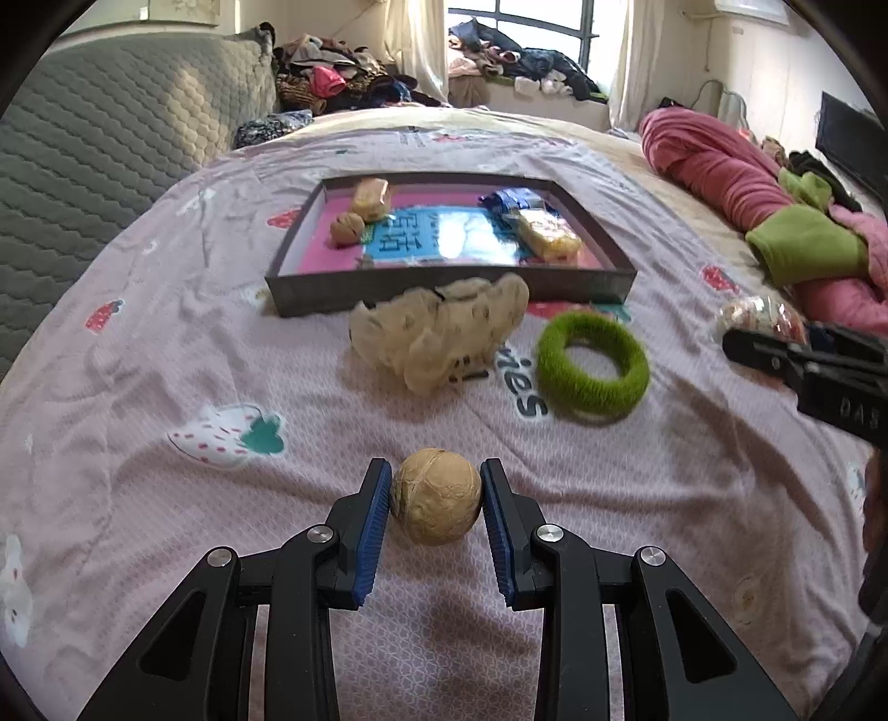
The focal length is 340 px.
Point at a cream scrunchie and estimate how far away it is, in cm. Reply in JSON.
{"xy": [439, 339], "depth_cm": 16.3}
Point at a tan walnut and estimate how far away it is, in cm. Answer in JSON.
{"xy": [436, 497], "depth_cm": 10.4}
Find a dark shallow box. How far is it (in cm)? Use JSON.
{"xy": [407, 278], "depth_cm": 23.9}
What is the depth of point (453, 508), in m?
0.103
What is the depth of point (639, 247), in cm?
33.4
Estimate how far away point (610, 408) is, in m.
0.170
